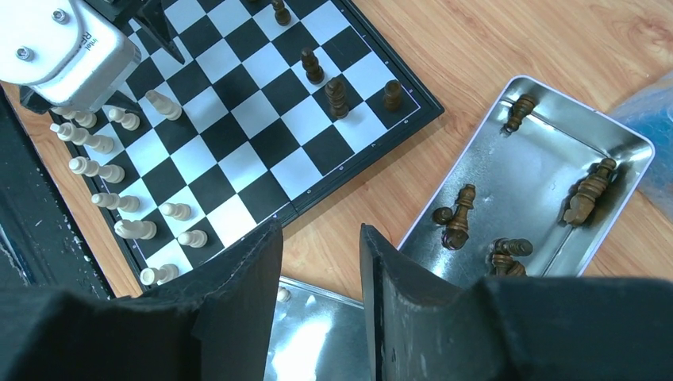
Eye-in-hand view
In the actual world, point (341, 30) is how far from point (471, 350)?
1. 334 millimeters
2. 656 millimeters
1.
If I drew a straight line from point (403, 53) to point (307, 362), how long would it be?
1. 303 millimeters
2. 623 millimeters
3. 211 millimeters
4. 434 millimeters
1.
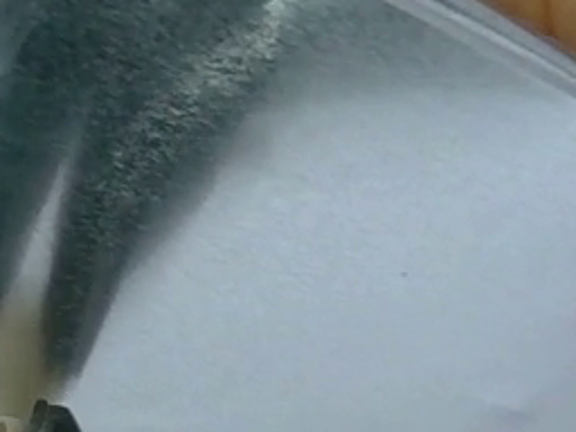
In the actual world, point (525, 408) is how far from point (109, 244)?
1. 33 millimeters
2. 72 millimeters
2.
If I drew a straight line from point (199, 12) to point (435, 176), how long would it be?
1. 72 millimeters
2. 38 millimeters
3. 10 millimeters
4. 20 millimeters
2.
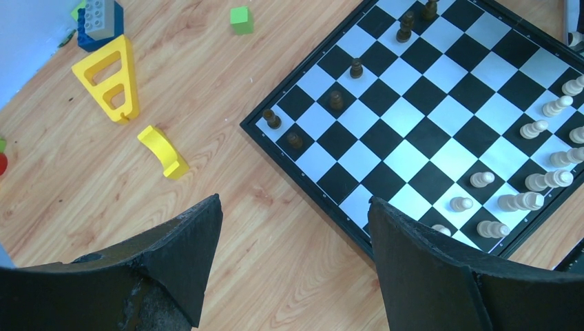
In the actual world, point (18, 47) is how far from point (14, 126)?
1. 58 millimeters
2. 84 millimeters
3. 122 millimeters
3.
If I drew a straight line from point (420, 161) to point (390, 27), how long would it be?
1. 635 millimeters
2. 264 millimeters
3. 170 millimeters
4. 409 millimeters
3.
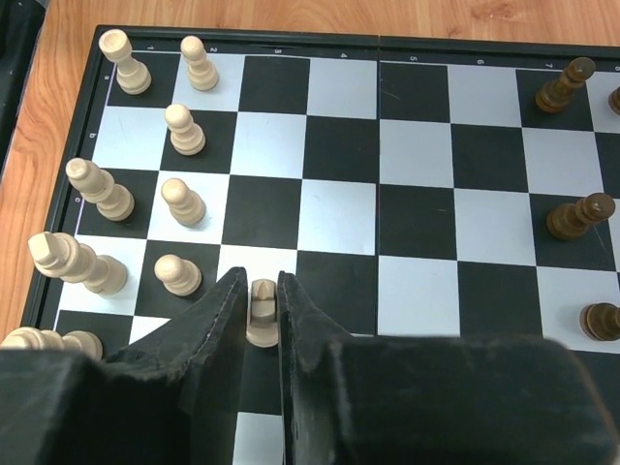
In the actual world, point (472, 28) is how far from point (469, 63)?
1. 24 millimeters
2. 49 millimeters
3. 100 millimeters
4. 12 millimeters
2.
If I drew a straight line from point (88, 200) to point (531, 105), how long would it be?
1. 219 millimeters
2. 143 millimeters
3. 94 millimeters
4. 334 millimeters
1.
